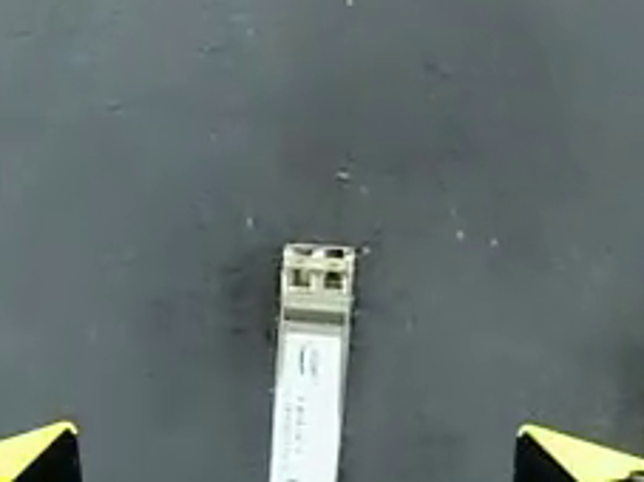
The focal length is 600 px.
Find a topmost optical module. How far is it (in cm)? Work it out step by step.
Pixel: (307, 375)
Opposite edges: (276, 376), (344, 381)
Apparent span = √((344 − 276)² + (381 − 376)²) = 68 px
Real span ≈ 1.4 cm
Distance = focal length × real span / apparent span = 600 × 1.4 / 68 = 12.4 cm
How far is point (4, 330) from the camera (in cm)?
13.5
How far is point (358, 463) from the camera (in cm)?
12.1
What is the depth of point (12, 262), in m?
0.136
